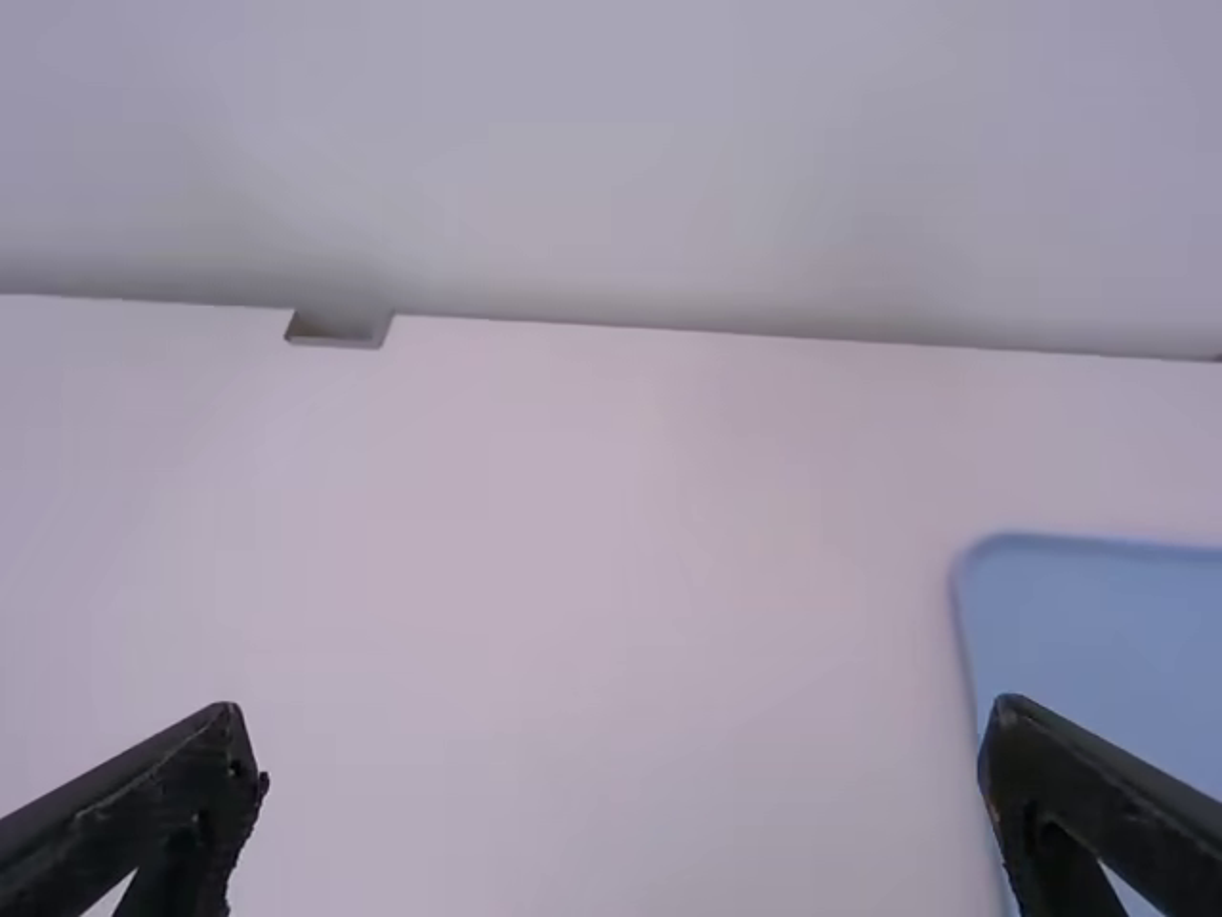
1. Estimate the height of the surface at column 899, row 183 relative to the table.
Its height is 9.4 centimeters.
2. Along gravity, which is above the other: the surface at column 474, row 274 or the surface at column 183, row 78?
It's the surface at column 183, row 78.
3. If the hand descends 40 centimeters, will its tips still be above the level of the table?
no
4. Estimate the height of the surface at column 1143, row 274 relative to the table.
It's 4.4 centimeters up.
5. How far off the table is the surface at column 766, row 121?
Its height is 12.6 centimeters.
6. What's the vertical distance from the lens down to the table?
It's 33.8 centimeters up.
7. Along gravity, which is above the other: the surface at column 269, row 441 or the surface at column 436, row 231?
It's the surface at column 436, row 231.
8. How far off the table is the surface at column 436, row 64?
It's 14.8 centimeters up.
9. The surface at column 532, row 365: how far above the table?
It's 0.0 centimeters up.
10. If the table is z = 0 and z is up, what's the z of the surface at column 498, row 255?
Its height is 3.1 centimeters.
